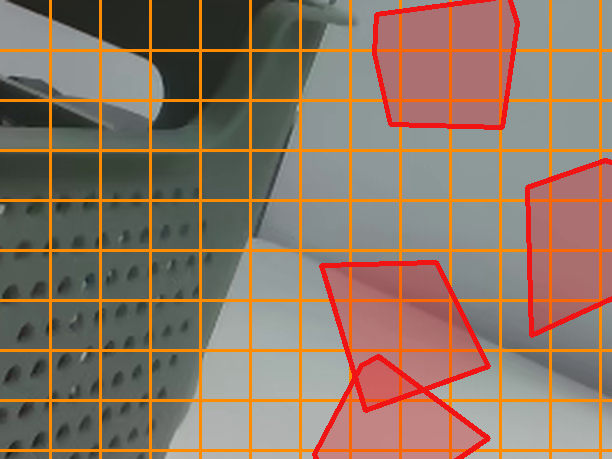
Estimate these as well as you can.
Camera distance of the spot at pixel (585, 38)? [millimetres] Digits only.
884
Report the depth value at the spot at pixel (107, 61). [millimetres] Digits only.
777
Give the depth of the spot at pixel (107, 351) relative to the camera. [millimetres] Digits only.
356
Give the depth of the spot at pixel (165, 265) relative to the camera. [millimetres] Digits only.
365
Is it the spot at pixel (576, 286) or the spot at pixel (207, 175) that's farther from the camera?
spot at pixel (576, 286)
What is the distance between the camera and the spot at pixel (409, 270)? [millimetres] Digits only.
942
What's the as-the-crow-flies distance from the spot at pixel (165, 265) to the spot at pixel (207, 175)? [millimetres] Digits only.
26
